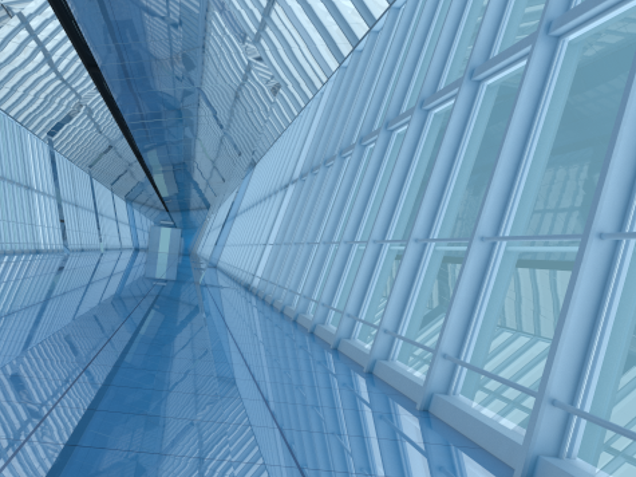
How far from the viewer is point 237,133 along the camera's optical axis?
35.8 meters

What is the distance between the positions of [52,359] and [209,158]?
3838 centimetres

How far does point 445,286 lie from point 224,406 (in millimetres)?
13640

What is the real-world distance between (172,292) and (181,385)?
505 inches

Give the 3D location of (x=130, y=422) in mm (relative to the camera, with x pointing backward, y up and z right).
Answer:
(-5291, -738, -803)

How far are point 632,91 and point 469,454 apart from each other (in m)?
1.71

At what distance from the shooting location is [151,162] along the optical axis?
4444 centimetres

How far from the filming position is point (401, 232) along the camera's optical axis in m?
19.4

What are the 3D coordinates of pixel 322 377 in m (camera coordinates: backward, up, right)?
(-8.23, -0.85, 0.02)

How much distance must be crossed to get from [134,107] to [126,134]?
317 inches

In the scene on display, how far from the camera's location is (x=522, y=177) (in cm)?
5672

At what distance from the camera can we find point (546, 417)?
501cm

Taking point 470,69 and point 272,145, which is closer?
point 470,69

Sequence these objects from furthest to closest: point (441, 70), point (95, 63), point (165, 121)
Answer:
point (165, 121), point (95, 63), point (441, 70)

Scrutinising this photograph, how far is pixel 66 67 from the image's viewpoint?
21153 millimetres

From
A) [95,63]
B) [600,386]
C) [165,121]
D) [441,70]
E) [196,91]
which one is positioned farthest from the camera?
[165,121]

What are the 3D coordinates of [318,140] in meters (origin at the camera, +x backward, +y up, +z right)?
(-23.03, 1.88, 0.01)

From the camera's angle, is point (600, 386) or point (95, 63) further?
point (600, 386)

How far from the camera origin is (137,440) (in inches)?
192

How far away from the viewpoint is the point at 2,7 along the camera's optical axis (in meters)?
16.1

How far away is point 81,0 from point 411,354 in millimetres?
7990

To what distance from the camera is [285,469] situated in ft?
15.1
